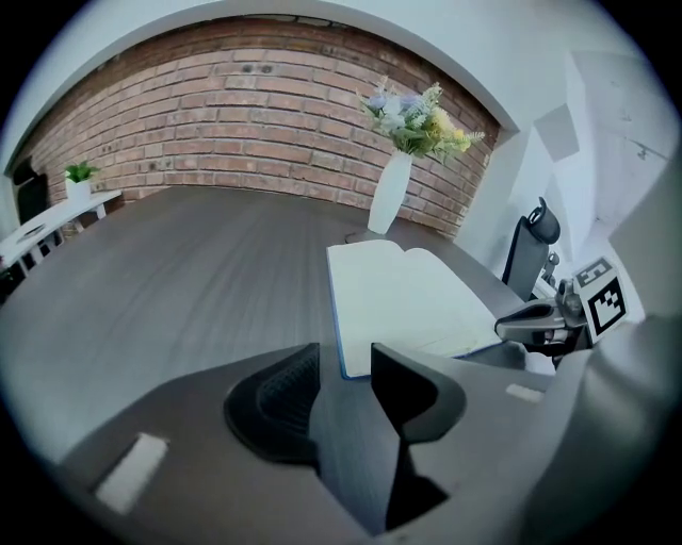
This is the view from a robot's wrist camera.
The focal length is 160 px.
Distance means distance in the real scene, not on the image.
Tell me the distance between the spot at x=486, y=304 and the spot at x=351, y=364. roughly 0.317 meters
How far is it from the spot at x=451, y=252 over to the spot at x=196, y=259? roughly 0.639 meters
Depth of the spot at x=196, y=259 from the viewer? roughly 0.166 meters
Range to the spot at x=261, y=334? roughly 0.124 meters
